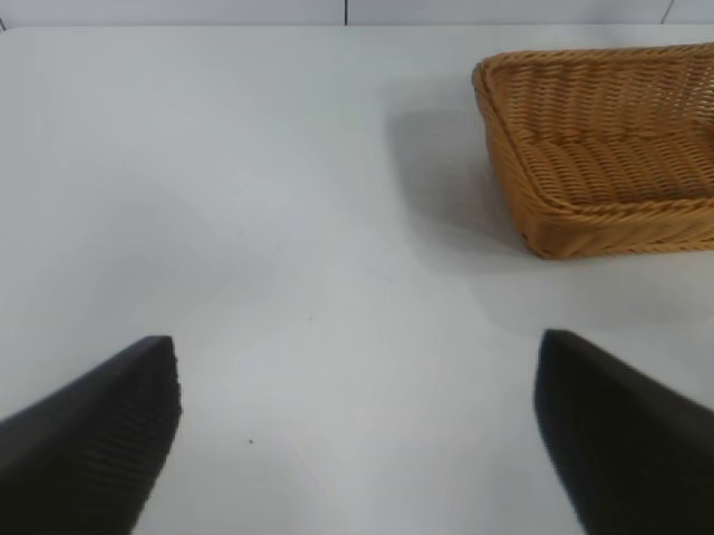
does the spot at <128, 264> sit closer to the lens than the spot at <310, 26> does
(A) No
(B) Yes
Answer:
B
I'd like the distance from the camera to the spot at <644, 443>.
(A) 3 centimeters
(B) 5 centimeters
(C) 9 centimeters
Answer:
C
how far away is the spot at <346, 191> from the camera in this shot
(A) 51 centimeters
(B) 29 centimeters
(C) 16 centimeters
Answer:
A
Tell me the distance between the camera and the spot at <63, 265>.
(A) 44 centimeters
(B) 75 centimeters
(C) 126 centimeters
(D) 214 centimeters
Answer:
A
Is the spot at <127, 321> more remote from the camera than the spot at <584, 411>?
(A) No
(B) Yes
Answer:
B
